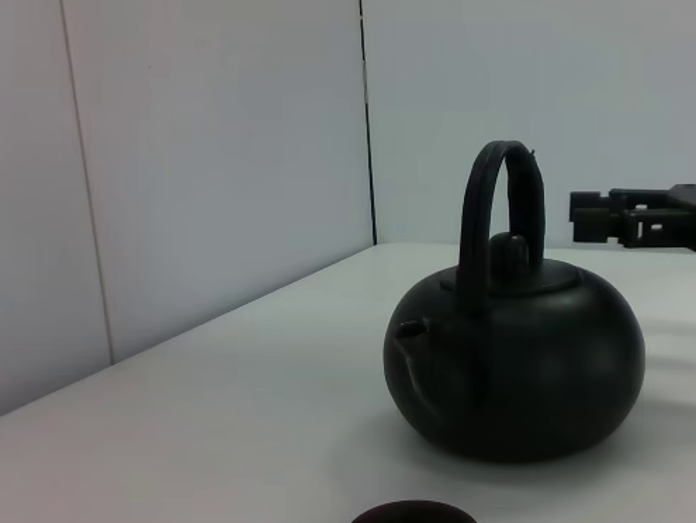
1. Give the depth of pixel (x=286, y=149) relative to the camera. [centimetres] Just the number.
81.8
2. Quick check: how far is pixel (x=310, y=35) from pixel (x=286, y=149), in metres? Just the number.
0.117
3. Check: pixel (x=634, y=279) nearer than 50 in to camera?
Yes.
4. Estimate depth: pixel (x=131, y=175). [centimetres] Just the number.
64.8
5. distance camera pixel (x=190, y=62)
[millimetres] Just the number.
696
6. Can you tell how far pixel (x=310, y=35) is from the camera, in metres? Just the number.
0.839
